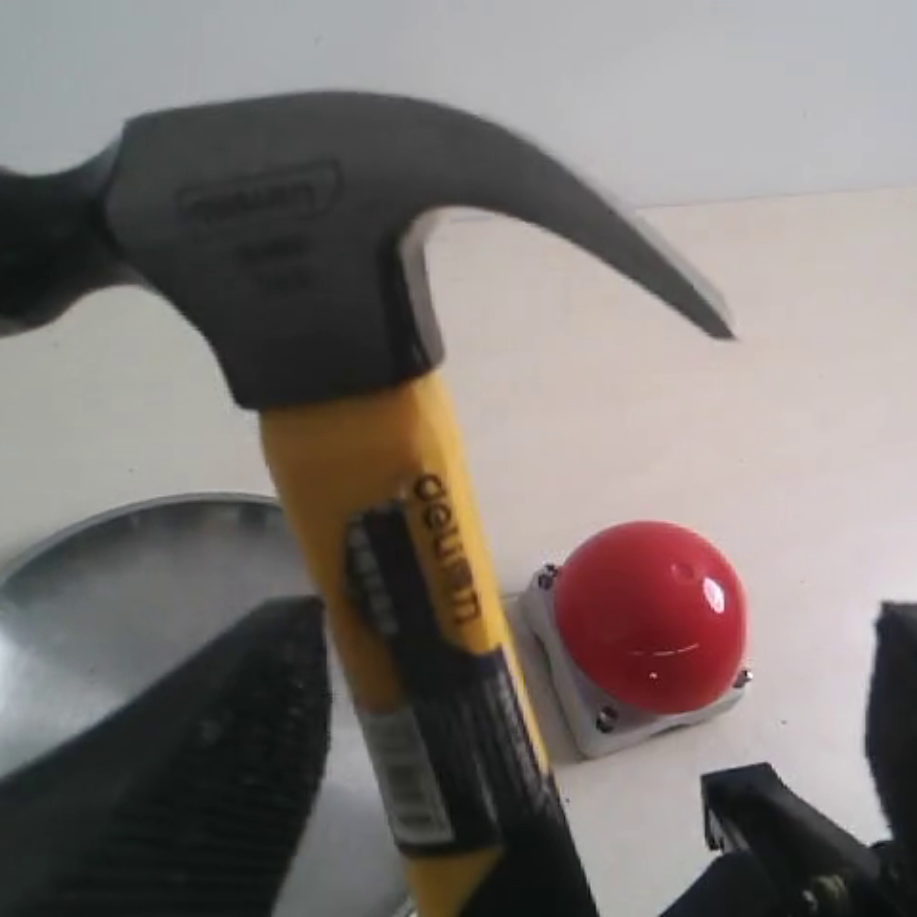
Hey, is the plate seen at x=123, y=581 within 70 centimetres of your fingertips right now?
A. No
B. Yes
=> B.
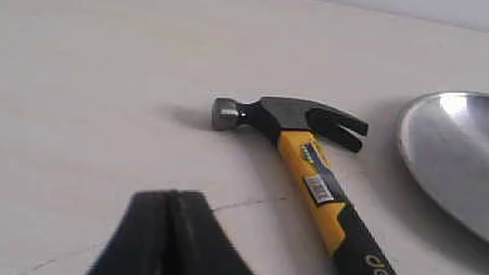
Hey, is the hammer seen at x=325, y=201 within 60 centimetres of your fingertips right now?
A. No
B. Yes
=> B.
